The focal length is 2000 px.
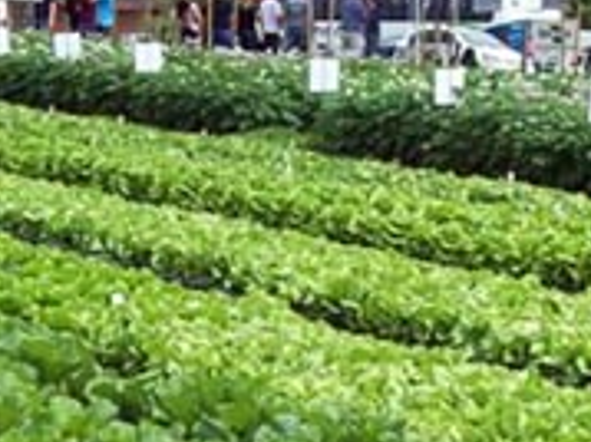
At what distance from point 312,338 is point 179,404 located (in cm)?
135

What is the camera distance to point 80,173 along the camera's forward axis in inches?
577

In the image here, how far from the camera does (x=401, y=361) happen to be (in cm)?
738

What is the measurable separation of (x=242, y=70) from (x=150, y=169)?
698 centimetres

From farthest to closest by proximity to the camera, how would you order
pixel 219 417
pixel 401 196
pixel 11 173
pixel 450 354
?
1. pixel 11 173
2. pixel 401 196
3. pixel 450 354
4. pixel 219 417

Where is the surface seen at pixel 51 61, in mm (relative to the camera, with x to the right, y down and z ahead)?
(-2840, -1860, 23148)

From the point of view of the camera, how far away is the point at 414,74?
67.6 ft

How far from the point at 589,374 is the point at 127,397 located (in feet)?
6.46

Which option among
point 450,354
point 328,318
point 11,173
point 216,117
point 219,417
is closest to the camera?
point 219,417

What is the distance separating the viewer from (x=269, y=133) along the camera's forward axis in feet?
62.7

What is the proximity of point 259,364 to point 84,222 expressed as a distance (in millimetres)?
4316

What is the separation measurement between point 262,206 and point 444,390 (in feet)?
19.3

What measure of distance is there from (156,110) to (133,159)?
6.27 metres

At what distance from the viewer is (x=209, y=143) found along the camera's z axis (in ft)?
54.0

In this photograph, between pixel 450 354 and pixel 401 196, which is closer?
pixel 450 354

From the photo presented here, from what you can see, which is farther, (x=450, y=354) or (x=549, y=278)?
(x=549, y=278)

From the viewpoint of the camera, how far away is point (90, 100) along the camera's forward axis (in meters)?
22.0

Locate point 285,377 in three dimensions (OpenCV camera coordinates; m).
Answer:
(-0.04, 0.54, 6.97)

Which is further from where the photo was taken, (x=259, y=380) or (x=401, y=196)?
(x=401, y=196)

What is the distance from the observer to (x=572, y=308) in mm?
8657

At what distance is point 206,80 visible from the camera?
67.8ft

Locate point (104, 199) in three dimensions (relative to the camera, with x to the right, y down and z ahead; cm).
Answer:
(-120, -13, 1250)

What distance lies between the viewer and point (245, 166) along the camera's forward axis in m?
14.4
